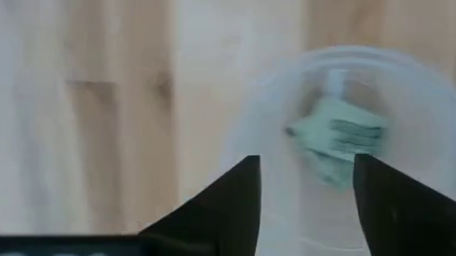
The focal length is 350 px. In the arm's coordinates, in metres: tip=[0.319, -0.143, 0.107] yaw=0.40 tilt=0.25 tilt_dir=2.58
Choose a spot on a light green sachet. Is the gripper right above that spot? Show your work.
Light green sachet: pixel (336, 132)
Spot straight below the gripper: (321, 114)
Offset right in the picture ~ 0.009 m
Offset up in the picture ~ -0.012 m
Picture right, in the arm's axes = (cos(yaw), sin(yaw)) = (cos(0.40), sin(0.40)) = (0.921, 0.389)
Picture up, in the arm's axes = (-sin(yaw), cos(yaw)) = (-0.389, 0.921)
Move = offset right * picture right + offset up * picture up = 0.009 * (0.921, 0.389) + (-0.012) * (-0.389, 0.921) = (0.013, -0.008) m
Goal = tip + move = (0.319, -0.143) + (0.013, -0.008) = (0.332, -0.151) m
Distance to move = sqrt(0.013**2 + (-0.008)**2) = 0.015 m
Lined up (within 0.02 m)? 0.015 < 0.02, so yes
